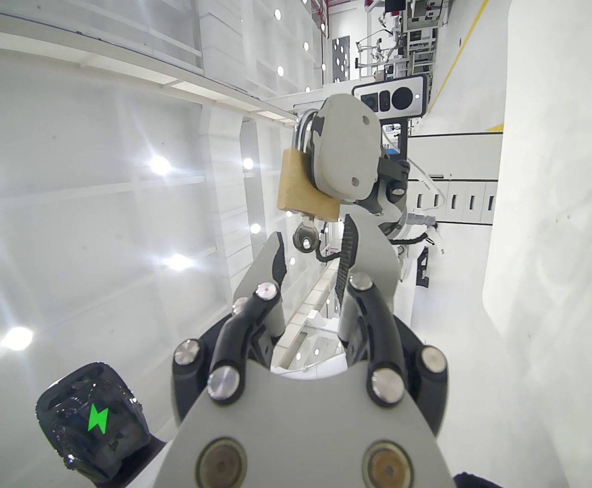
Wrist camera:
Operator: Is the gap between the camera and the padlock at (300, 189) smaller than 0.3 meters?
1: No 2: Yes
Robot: 2: Yes
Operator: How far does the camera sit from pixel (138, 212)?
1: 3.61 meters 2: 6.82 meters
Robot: 1: 3.61 meters
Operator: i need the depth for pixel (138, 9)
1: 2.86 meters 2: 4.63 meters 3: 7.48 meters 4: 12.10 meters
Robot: 1: 2.86 meters
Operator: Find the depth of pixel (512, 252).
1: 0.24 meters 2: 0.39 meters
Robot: 2: 0.39 meters
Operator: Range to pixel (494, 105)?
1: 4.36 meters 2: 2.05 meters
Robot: 2: 2.05 meters
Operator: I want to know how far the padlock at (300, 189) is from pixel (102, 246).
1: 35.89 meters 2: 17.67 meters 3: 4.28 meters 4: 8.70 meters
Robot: 3: 4.28 meters
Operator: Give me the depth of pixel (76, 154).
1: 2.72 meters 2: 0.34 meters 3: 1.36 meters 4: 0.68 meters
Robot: 1: 2.72 meters
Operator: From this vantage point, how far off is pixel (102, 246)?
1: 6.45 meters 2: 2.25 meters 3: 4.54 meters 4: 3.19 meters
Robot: 4: 3.19 meters
